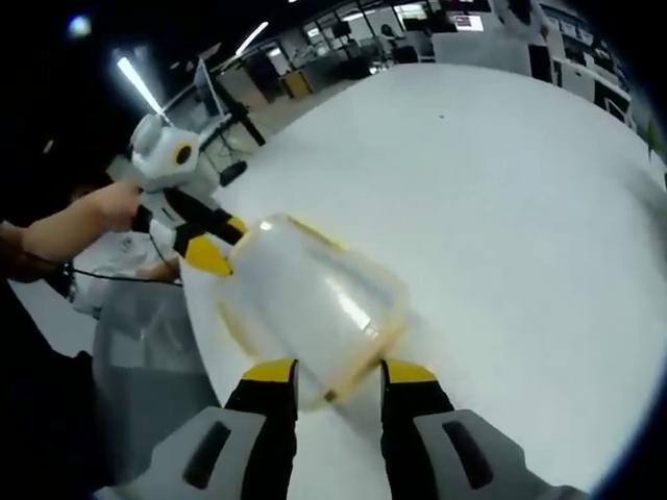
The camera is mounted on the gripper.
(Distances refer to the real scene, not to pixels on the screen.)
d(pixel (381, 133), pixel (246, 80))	5608 mm.
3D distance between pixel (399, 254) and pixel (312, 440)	210 mm.
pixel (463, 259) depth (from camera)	192 mm.
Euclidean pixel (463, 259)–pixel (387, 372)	149 mm.
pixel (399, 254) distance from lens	226 mm.
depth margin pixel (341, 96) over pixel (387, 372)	553 mm.
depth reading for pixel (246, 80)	3672 mm.
